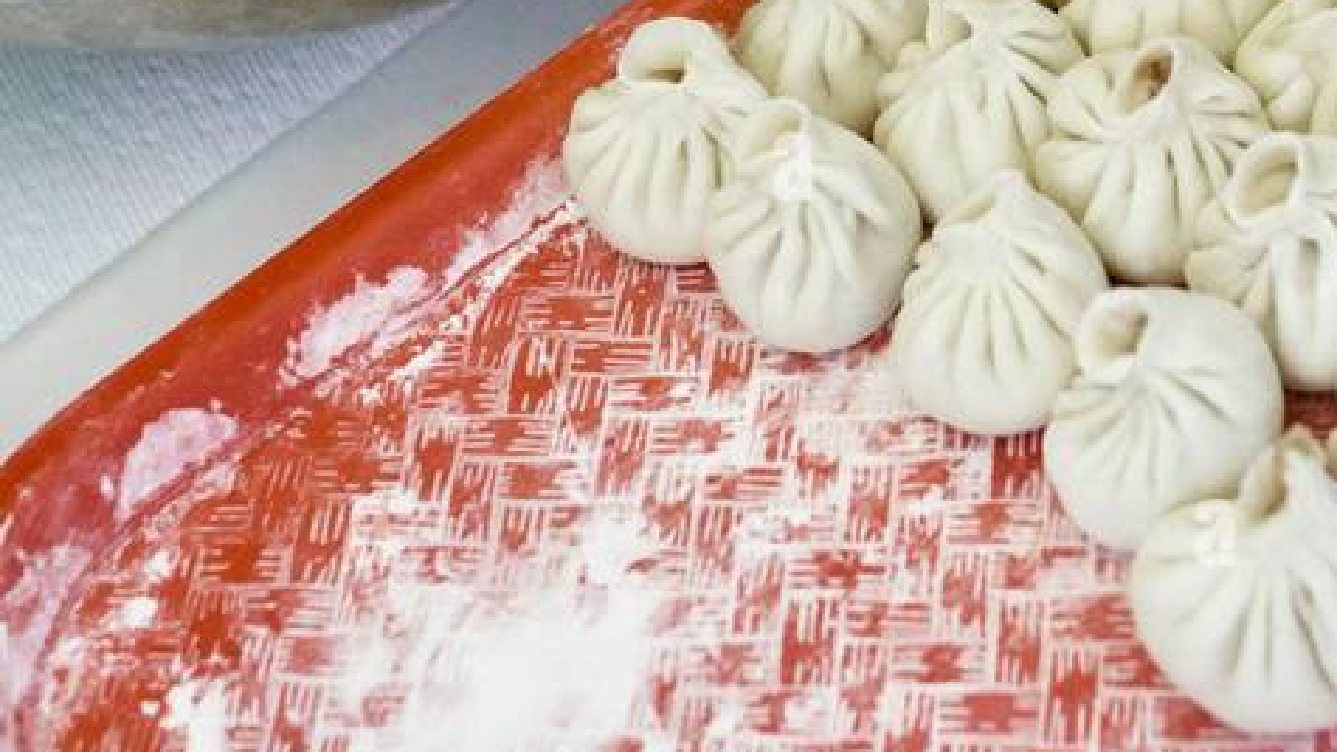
the uncooked dumpling at <1270, 598> depth value: 64.6cm
sensor-to-spot at pixel <806, 102> distance: 73.4cm
distance between the uncooked dumpling at <1270, 598> and the spot at pixel <888, 418>: 8.8cm
estimated 3D distance, the spot at pixel <1107, 359> to the spot at pixel <888, 229>: 4.9cm
the spot at pixel <888, 229> observed depth: 70.9cm
